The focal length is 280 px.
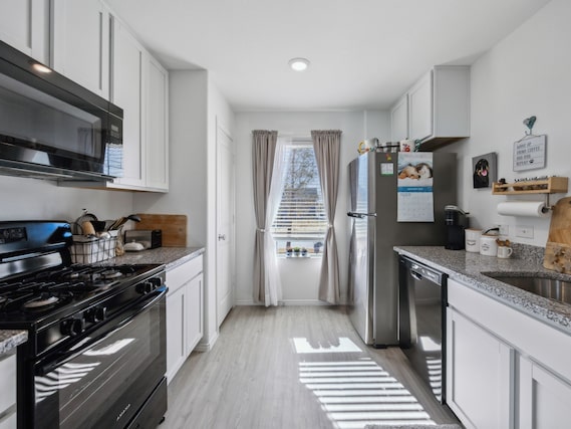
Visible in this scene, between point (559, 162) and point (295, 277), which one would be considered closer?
point (559, 162)

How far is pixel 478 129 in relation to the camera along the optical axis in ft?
7.37

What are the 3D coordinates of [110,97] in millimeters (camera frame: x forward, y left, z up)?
(1744, 1061, 710)

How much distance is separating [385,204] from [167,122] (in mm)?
2026

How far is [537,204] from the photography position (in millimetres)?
1560

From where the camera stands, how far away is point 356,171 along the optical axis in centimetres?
279

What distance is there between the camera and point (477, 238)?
2031 mm

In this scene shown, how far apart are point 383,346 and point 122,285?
7.18 feet

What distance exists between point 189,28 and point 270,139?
1623 mm

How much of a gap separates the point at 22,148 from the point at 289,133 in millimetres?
2723

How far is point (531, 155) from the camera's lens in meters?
1.72

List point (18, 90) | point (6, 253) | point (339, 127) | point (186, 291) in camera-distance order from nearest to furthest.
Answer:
1. point (18, 90)
2. point (6, 253)
3. point (186, 291)
4. point (339, 127)

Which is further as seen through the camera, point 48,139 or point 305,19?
point 305,19

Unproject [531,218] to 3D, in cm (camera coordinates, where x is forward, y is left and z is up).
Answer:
(175, -161, -3)

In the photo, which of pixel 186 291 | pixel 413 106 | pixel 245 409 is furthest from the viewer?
pixel 413 106

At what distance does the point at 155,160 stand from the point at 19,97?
1202mm

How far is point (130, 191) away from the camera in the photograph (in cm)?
244

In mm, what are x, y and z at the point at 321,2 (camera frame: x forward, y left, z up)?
(1635, -216, 1251)

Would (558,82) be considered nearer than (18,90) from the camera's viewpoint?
No

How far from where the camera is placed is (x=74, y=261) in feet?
5.57

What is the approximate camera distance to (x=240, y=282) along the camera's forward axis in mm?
3563

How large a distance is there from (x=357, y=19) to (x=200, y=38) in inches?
43.7

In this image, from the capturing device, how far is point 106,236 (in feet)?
6.07
